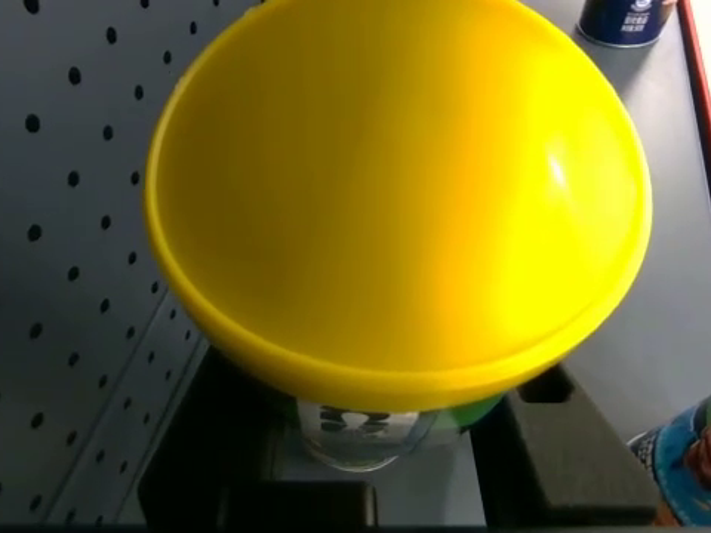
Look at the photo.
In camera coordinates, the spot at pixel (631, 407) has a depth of 24 centimetres.
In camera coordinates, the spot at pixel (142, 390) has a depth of 23 centimetres.
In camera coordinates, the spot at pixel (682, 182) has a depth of 31 centimetres.
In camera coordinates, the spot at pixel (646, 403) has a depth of 24 centimetres.
